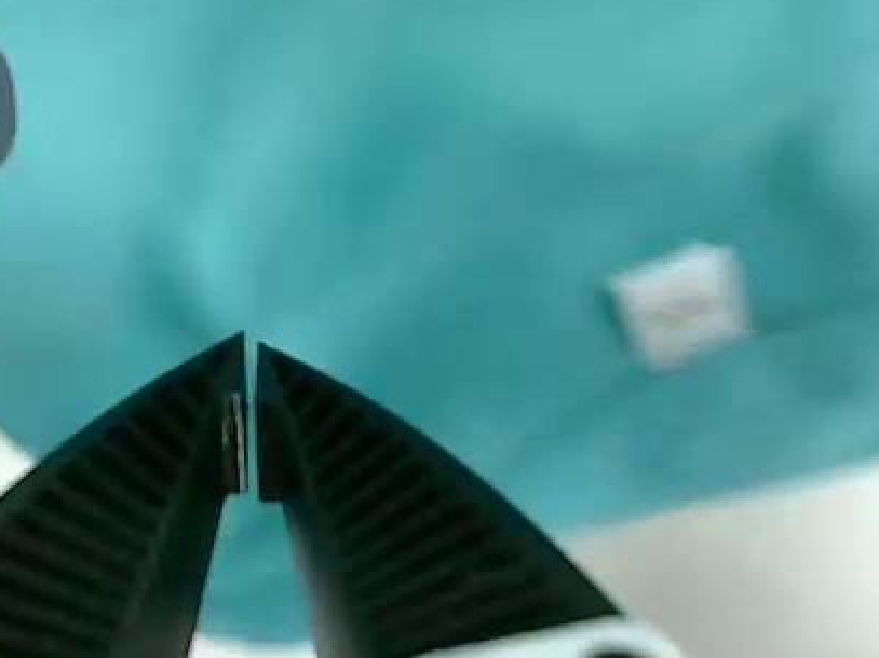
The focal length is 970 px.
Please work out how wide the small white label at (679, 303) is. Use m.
That'd be about 0.023 m.

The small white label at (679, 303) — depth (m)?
Roughly 0.179 m.

